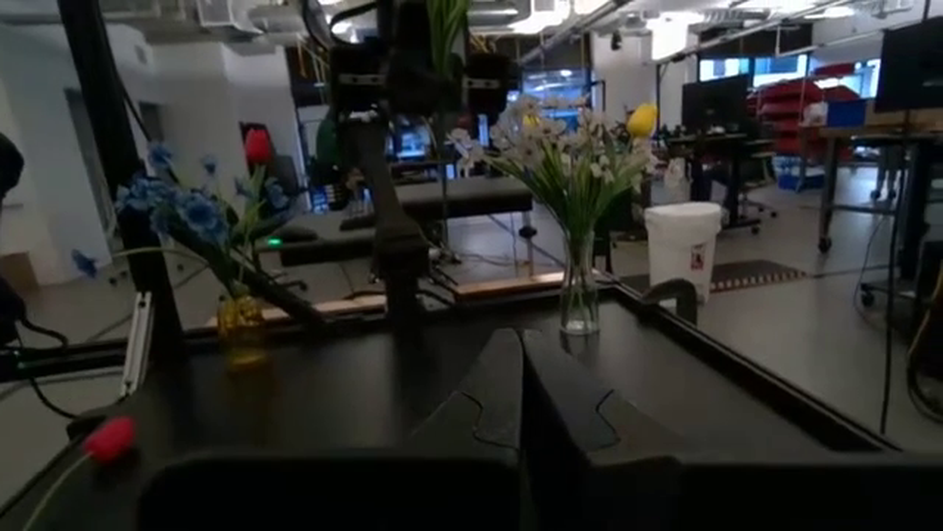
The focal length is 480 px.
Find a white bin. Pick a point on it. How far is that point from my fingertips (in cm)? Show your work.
Where the fingertips would meet: pixel (521, 346), depth ≈ 10.9 cm
White bin: pixel (682, 223), depth ≈ 277.7 cm
Forward = object depth - fingertip depth = 277.7 - 10.9 = 266.8 cm
Right of the fingertips ≈ 120.7 cm
Down from the fingertips ≈ -26.6 cm
Total distance = √(forward² + right² + down²) = √(266.8² + 120.7² + (-26.6)²) = 294.0 cm
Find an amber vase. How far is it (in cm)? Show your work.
Pixel: (240, 322)
Opposite edges: (236, 298), (248, 369)
Apparent span = √((248 - 236)² + (369 - 298)²) = 72 px
Actual span ≈ 10.0 cm
Depth = focal length · actual span / apparent span = 480 · 10.0 / 72 = 66.7 cm
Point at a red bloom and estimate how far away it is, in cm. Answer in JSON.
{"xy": [109, 441], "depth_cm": 45.9}
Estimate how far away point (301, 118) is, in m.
5.318
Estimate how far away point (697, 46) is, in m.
5.420
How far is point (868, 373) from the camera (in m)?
2.046
